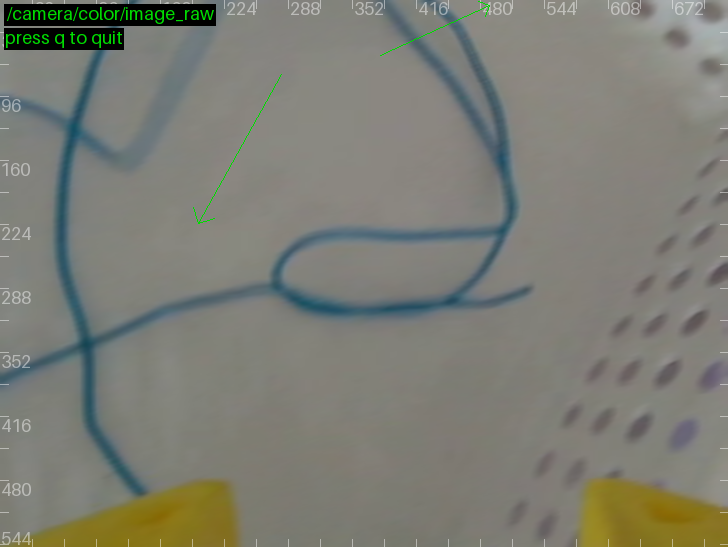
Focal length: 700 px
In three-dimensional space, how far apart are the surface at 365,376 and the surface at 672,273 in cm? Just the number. 9.1
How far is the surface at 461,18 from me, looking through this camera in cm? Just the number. 21.8
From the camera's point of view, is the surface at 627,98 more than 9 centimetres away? yes
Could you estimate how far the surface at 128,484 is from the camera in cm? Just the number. 18.4
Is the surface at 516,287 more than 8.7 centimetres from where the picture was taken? yes
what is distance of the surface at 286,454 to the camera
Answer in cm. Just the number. 19.1
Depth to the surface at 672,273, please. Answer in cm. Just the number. 19.1
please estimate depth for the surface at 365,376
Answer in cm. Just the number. 19.8
